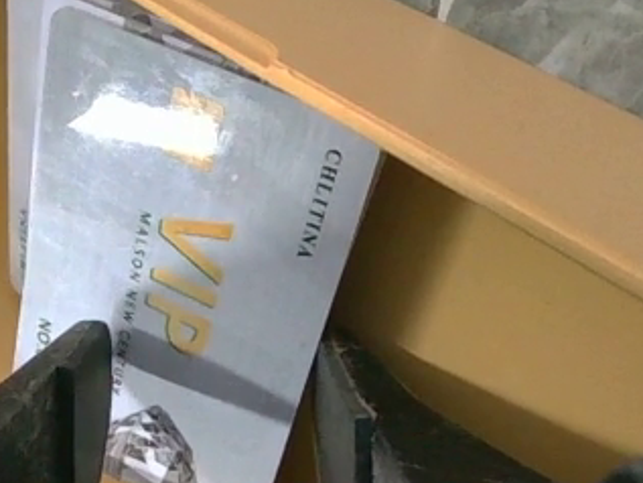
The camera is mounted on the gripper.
Query: Depth reading at the point at (331, 437)?
A) 11.2 cm
B) 1.3 cm
C) 5.5 cm
D) 2.7 cm
Result: A
Query: How much deeper does the point at (611, 417) sit in the image than the point at (55, 467)?
A) 2.3 cm
B) 4.8 cm
C) 1.1 cm
D) 10.0 cm
Result: A
Query: Guess how far the point at (134, 285) is from the lens.
A) 3.3 cm
B) 6.9 cm
C) 14.3 cm
Result: C
Query: depth of the point at (619, 220)
A) 8.6 cm
B) 18.0 cm
C) 79.9 cm
D) 38.0 cm
Result: A
Query: I'd like to know which is nearer the camera: the point at (520, 102) or the point at (78, 208).
A) the point at (78, 208)
B) the point at (520, 102)
Result: B
